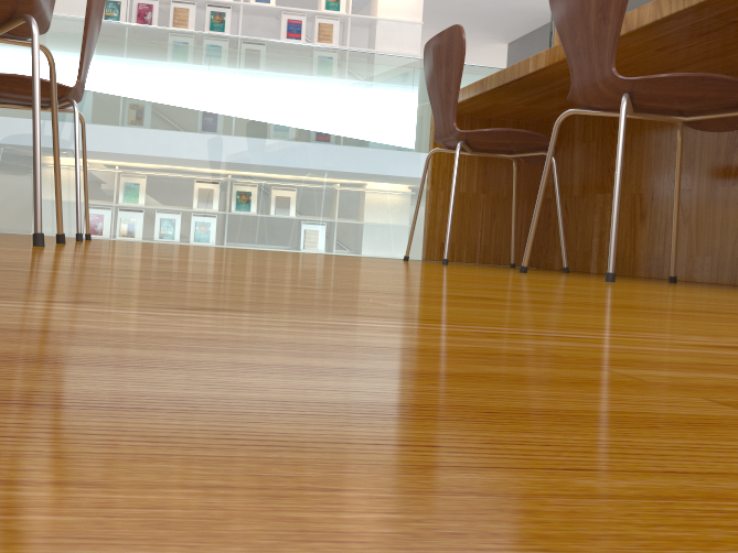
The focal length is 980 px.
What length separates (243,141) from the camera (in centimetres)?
350

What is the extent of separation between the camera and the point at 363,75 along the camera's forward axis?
143 inches

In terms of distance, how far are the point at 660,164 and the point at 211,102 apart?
5.07 feet

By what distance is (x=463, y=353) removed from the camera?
0.30m

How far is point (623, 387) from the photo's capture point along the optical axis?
248 mm

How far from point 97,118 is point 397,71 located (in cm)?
113

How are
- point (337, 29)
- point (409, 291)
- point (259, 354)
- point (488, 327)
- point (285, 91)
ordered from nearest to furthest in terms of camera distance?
point (259, 354), point (488, 327), point (409, 291), point (285, 91), point (337, 29)

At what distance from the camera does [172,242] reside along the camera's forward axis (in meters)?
3.44

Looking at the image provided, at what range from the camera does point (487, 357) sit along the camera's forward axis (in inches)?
11.6

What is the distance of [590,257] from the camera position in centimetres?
336

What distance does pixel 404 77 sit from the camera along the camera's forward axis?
145 inches

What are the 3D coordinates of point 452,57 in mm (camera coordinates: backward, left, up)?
(-2791, -240, 627)

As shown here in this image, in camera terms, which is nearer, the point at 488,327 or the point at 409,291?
the point at 488,327

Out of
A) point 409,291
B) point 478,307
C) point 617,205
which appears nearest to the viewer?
point 478,307

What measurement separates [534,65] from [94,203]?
158 cm

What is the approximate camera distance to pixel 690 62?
2.50m

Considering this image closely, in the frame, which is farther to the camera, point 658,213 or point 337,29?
point 337,29

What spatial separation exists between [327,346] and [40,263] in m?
0.54

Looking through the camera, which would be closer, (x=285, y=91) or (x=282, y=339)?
(x=282, y=339)

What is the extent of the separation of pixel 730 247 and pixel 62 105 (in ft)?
5.80

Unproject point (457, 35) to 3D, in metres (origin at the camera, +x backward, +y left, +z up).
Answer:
(-2.76, -0.25, 0.68)

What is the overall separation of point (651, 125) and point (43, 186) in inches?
78.9

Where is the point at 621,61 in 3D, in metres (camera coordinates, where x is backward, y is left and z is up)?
(-2.53, -0.65, 0.56)
